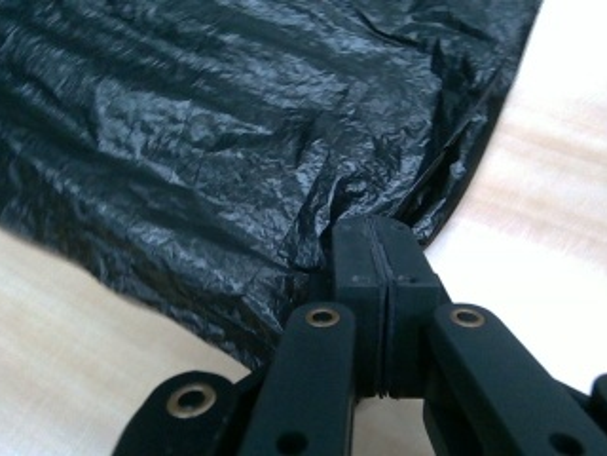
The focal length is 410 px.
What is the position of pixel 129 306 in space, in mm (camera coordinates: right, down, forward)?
(-41, 19, 101)

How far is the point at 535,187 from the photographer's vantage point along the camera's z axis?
4.46 inches

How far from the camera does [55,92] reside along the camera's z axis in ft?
0.441

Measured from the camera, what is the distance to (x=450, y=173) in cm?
10.0

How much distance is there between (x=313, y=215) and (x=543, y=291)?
64 millimetres

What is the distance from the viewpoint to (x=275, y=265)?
0.097 metres

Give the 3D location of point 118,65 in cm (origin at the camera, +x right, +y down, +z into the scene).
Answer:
(-5.9, -5.2, 13.6)

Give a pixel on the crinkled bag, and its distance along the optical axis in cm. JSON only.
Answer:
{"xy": [196, 122], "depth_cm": 12.0}

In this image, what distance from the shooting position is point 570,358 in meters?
0.099

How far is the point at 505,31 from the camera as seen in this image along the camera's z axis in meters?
0.118

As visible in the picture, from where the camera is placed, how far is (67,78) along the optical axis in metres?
0.136

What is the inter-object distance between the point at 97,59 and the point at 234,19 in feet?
0.153

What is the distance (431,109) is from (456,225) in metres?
0.033

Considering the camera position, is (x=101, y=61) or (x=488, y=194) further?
(x=101, y=61)

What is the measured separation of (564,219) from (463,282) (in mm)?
34

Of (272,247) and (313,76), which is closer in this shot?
(272,247)

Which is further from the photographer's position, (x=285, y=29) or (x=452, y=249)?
(x=285, y=29)

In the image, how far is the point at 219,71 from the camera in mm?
130
